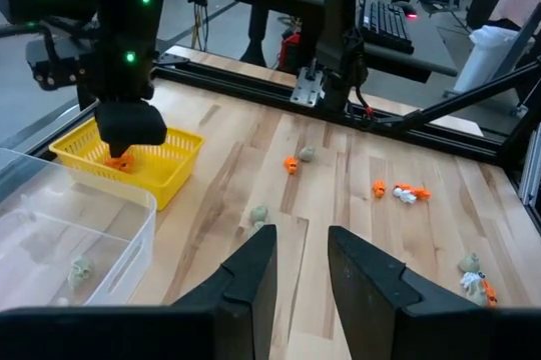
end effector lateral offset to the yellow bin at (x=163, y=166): Left by 170 millimetres
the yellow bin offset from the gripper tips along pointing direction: 349 millimetres
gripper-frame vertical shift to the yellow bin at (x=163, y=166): Down by 81 millimetres
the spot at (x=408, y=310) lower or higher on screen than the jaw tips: Lower
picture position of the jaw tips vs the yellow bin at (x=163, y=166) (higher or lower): Lower
